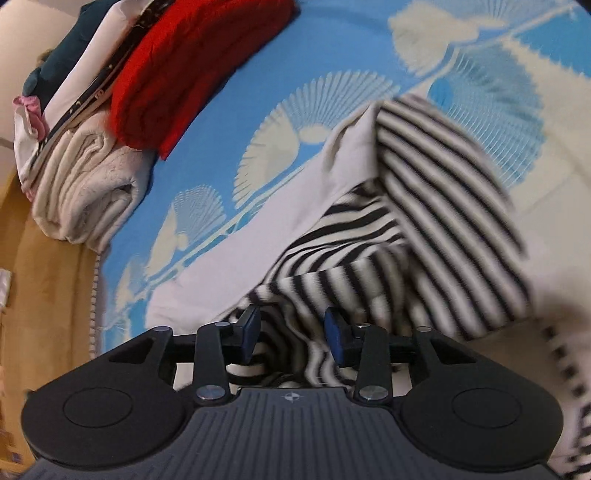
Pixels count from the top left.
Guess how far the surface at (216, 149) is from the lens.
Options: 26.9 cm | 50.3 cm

50.3 cm

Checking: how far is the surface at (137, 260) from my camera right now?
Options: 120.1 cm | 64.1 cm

64.1 cm

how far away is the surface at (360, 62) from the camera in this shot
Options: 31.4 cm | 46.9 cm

31.4 cm

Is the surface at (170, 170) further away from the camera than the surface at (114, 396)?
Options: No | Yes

Yes

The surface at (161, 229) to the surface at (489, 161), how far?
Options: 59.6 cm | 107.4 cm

59.6 cm

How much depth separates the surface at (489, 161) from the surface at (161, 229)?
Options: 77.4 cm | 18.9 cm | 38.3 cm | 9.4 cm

38.3 cm

